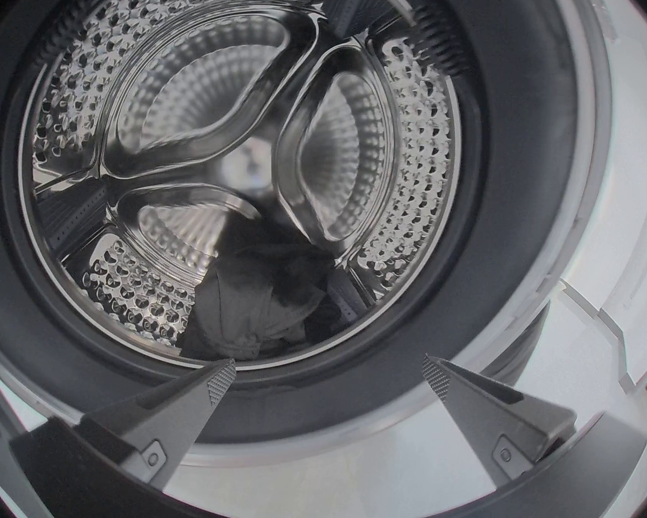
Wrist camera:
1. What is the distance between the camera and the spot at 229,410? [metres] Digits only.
0.136
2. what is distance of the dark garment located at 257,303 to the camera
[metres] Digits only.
0.215
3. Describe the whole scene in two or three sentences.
The camera looks into the open front of a white washing machine with a shiny, perforated metal drum and a dark grey rubber seal. Some dark fabric lies at the bottom of the drum. Two grey gripper fingers reach in from the bottom of the view.
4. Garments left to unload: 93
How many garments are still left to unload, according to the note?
93 garments
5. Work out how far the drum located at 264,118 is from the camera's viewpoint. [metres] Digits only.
0.231
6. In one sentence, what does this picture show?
It shows a gripper in front of an open washing machine with dark fabric inside its metal drum.
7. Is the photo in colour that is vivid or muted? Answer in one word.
Muted
